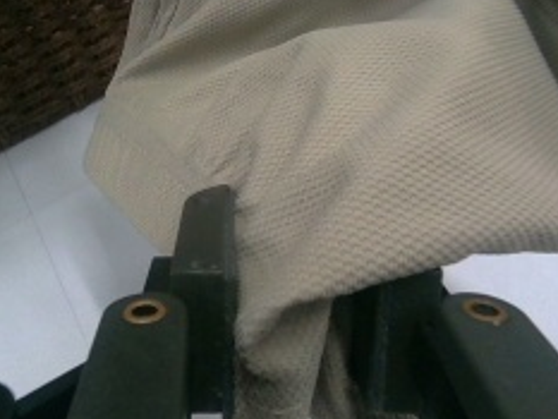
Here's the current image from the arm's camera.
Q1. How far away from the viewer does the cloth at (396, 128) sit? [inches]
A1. 3.3 inches

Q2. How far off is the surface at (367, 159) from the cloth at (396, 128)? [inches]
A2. 0.3 inches

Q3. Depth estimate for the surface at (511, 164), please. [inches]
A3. 3.1 inches

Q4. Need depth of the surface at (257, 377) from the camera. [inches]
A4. 3.3 inches

